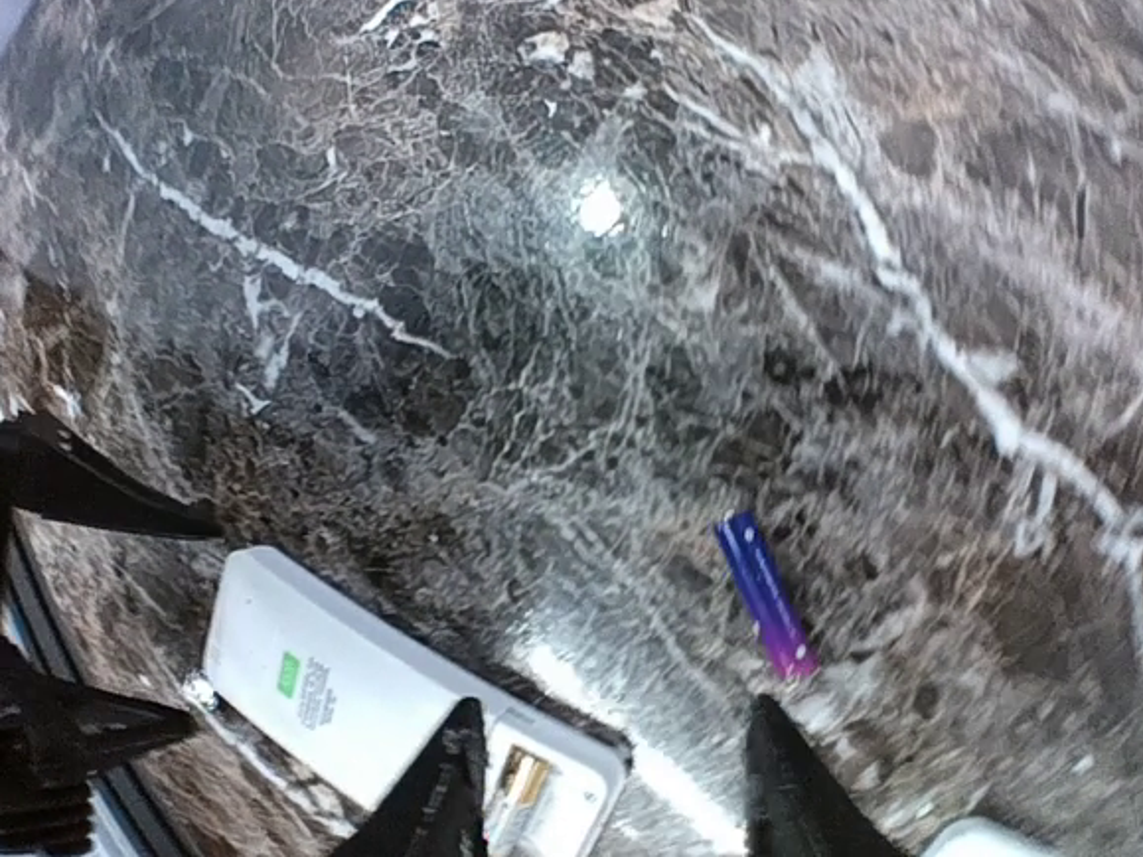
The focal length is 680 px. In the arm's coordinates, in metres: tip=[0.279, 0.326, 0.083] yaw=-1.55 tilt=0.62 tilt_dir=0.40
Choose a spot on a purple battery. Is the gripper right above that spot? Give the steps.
Purple battery: pixel (739, 536)
Where the gripper would land: (689, 625)
Error right in the picture ≈ 0.012 m
Error up in the picture ≈ 0.024 m
Picture right, in the arm's axes = (cos(yaw), sin(yaw)) = (cos(-1.55), sin(-1.55)) = (0.021, -1.000)
Picture up, in the arm's axes = (-sin(yaw), cos(yaw)) = (1.000, 0.021)
Move = error right * picture right + error up * picture up = 0.012 * (0.021, -1.000) + 0.024 * (1.000, 0.021) = (0.024, -0.011) m
Target = tip + move = (0.279, 0.326) + (0.024, -0.011) = (0.303, 0.315) m
Length of the move = sqrt(0.024^2 + (-0.011)^2) = 0.026 m
Lined up (within 0.02 m)? 0.026 >= 0.02, so no
